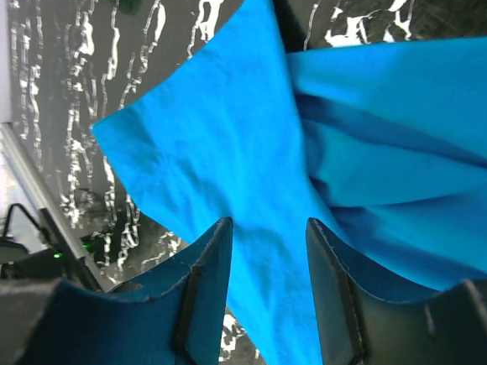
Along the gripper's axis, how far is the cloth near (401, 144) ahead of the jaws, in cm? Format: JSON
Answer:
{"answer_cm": 2.6}
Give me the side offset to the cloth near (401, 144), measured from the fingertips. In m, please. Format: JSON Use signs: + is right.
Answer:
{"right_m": 0.060}
